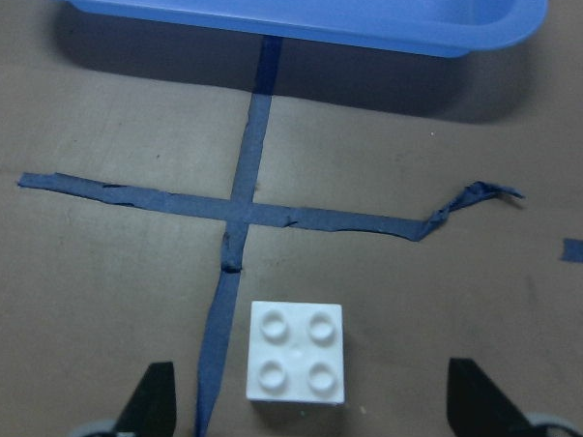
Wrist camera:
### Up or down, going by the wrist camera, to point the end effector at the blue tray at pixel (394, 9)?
It's up.

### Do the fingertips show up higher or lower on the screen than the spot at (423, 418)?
In the shot, the fingertips appear higher than the spot at (423, 418).

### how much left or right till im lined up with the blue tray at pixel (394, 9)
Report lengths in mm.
Maybe 53 mm to the right.

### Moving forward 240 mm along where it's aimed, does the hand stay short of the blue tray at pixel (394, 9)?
No

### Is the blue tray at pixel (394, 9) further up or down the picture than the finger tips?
In the picture, the blue tray at pixel (394, 9) appears further up.

